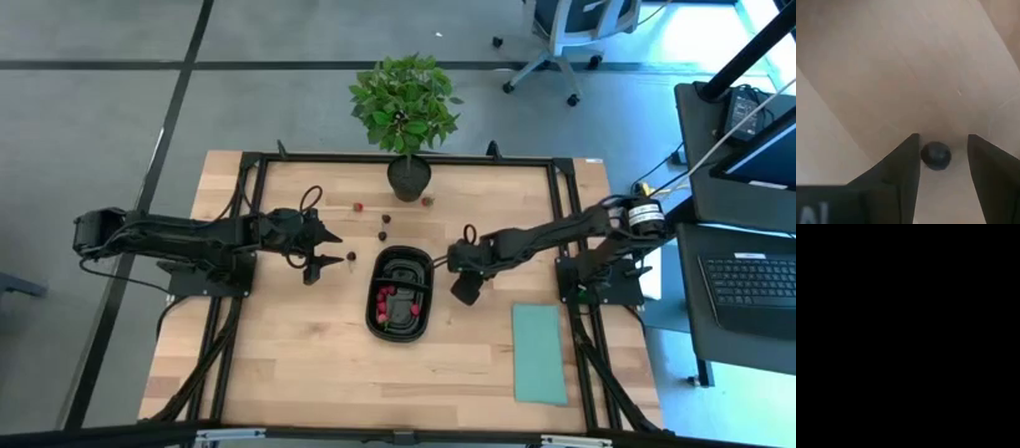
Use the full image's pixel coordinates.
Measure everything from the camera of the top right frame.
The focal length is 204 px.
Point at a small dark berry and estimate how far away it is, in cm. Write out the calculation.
Position in the image: (934, 155)
Opposite edges: (936, 141), (936, 170)
Apparent size = 170 - 141 = 29 px
True size ≈ 1.6 cm
Depth = focal length × true size / apparent size = 204 × 1.6 / 29 = 11.3 cm
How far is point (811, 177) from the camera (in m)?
0.113
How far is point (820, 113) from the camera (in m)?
0.107
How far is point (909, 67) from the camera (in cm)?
10.4
